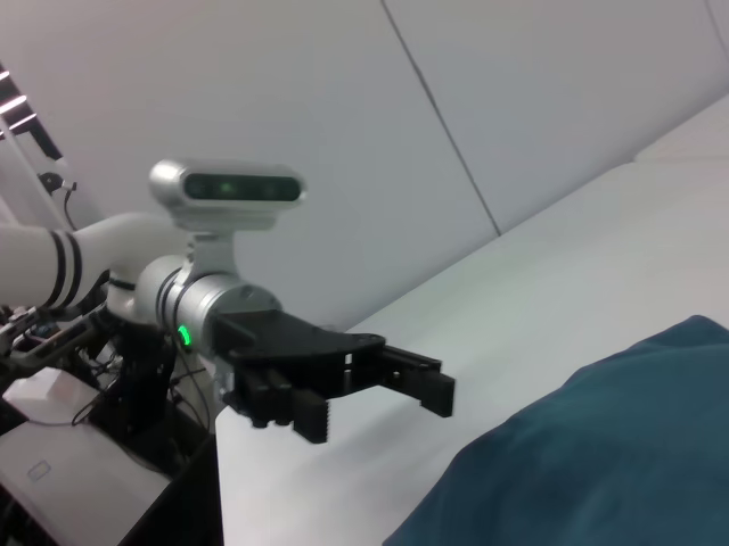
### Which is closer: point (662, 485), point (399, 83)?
Point (662, 485) is nearer the lens.

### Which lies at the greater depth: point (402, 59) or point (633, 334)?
Point (402, 59) is the farther one.

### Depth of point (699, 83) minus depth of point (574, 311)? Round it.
The gap is 33cm.

